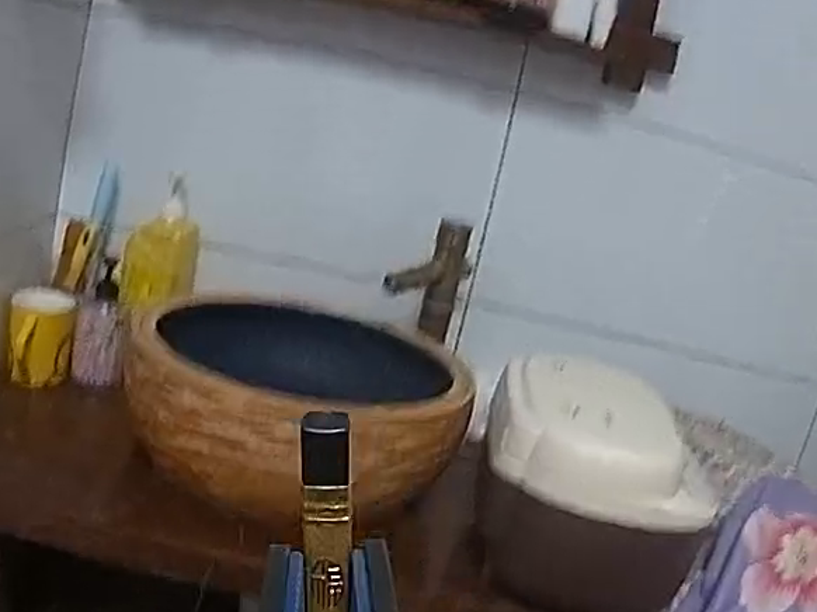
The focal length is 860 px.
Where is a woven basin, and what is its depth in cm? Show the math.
Location: (188, 374)
Edge pixels: (124, 375), (447, 462)
Apparent span = sqrt((447 - 124)^2 + (462 - 375)^2) = 335 px
True span: about 34.0 cm
Depth = focal length * true span / apparent span = 860 * 34.0 / 335 = 87.3 cm
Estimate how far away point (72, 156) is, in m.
1.155
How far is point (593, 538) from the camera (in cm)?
73.0
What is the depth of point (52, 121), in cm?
107.9
